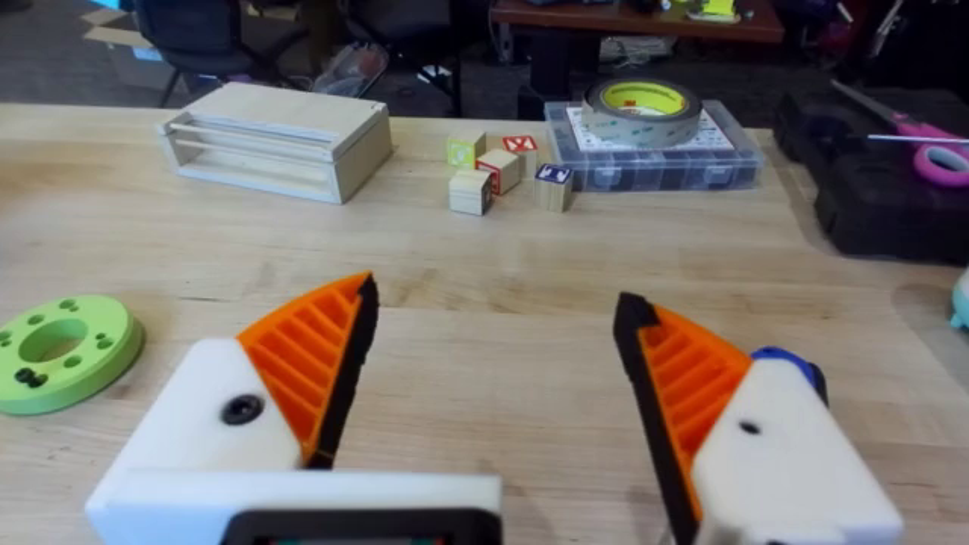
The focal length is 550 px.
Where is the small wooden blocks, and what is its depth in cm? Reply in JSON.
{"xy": [500, 170], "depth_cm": 50.0}
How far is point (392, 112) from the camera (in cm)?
272.3
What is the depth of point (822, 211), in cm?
47.4
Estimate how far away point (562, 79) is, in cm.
148.9
